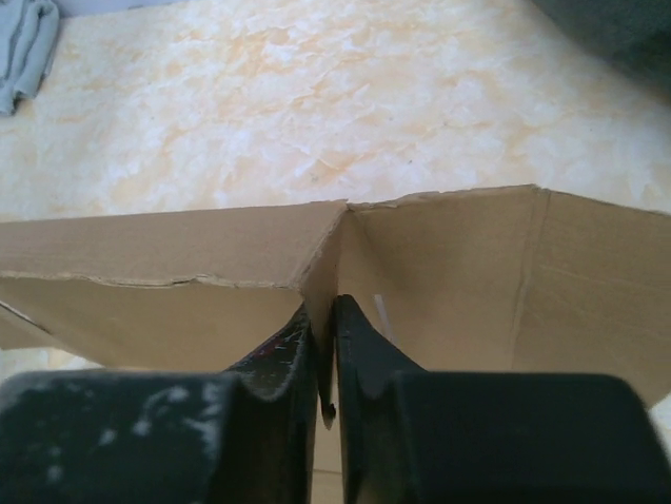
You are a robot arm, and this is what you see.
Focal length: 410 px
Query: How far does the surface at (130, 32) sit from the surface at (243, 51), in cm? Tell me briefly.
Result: As the crow flies, the surface at (243, 51) to the surface at (130, 32) is 20 centimetres.
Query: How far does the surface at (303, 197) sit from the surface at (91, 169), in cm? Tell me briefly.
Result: As the crow flies, the surface at (91, 169) to the surface at (303, 197) is 28 centimetres.
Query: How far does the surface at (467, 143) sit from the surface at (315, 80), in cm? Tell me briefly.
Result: As the crow flies, the surface at (315, 80) to the surface at (467, 143) is 17 centimetres.
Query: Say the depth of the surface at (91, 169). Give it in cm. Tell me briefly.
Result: From the viewpoint of this photo, the surface at (91, 169) is 47 centimetres away.
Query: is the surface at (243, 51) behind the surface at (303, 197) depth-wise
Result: yes
